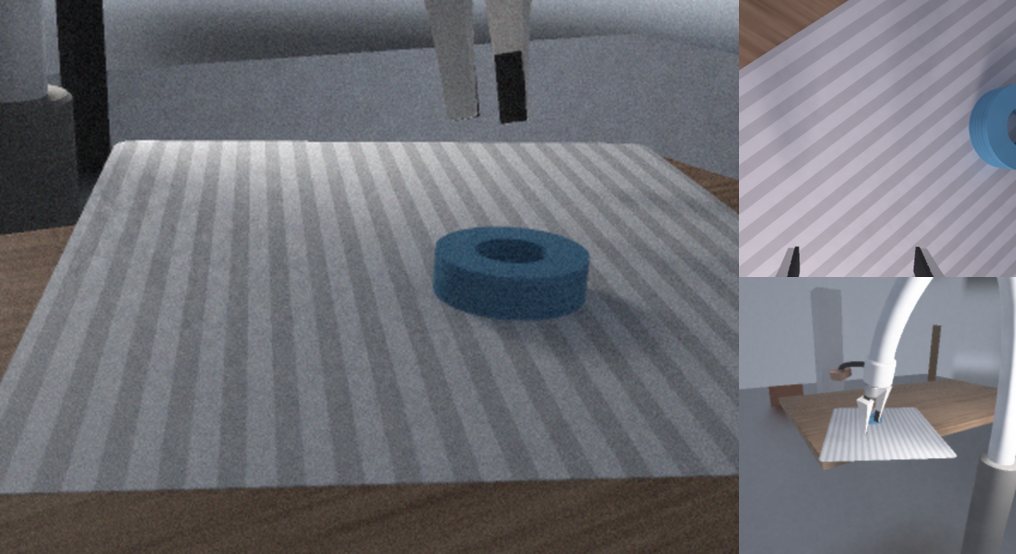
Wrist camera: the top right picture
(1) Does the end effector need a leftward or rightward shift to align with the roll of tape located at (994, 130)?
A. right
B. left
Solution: A
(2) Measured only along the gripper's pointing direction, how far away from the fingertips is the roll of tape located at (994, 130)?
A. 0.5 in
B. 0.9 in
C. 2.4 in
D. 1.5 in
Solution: C
